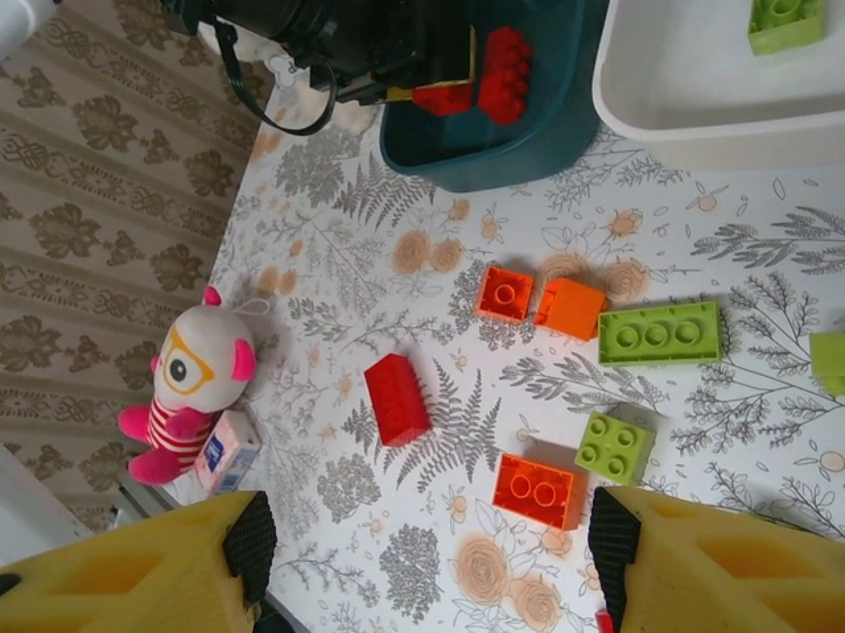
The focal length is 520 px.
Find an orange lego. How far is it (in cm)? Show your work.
Pixel: (544, 493)
Opposite edges: (497, 482), (582, 504)
Size in the image = sqrt((582 - 497)**2 + (504 - 482)**2) = 88 px
Real size ~ 5.1 cm
Depth = focal length * real size / size in the image = 520 * 5.1 / 88 = 30.1 cm
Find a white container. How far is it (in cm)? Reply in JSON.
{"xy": [681, 86], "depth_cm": 32.0}
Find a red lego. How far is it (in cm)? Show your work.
Pixel: (400, 412)
Opposite edges: (383, 358), (408, 440)
Size in the image = sqrt((408 - 383)**2 + (440 - 358)**2) = 86 px
Real size ~ 6.5 cm
Depth = focal length * real size / size in the image = 520 * 6.5 / 86 = 39.3 cm
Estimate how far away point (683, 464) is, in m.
0.271
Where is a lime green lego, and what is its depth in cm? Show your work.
Pixel: (679, 332)
Opposite edges: (599, 336), (718, 331)
Size in the image = sqrt((718 - 599)**2 + (336 - 331)**2) = 119 px
Real size ~ 6.3 cm
Depth = focal length * real size / size in the image = 520 * 6.3 / 119 = 27.5 cm
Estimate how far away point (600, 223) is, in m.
0.337
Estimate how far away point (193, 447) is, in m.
0.540
